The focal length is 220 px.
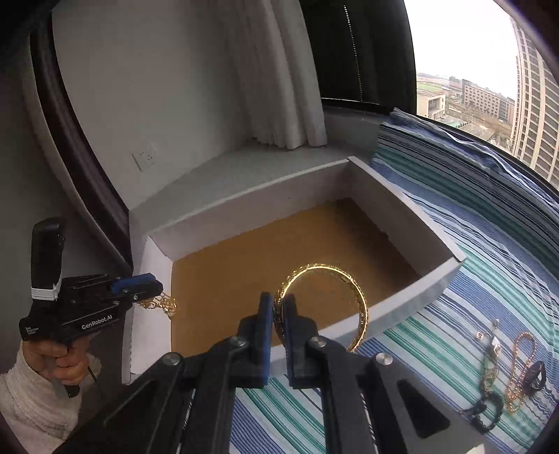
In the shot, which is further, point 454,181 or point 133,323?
point 454,181

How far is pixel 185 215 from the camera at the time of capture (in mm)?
406

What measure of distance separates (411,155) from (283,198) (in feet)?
1.274

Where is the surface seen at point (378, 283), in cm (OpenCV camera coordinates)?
(16.8, 6.9, 32.1)

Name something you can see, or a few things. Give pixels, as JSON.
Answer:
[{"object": "white knitted sleeve", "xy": [24, 402]}]

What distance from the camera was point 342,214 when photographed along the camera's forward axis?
1.459 ft

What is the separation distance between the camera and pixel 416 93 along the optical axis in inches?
17.72

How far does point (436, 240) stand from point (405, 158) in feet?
1.206

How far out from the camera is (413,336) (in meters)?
0.246

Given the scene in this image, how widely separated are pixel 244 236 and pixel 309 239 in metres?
0.141

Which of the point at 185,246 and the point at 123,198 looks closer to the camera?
the point at 185,246

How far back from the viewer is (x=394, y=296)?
20.4 centimetres

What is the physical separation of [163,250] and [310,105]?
629 millimetres

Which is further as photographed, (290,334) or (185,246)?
(185,246)

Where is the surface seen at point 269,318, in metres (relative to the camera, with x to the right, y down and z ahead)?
(-0.003, 0.037, 0.099)

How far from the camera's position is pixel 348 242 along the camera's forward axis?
1.287 ft

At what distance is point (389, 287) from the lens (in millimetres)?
309

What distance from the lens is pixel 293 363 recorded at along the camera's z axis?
0.073 metres
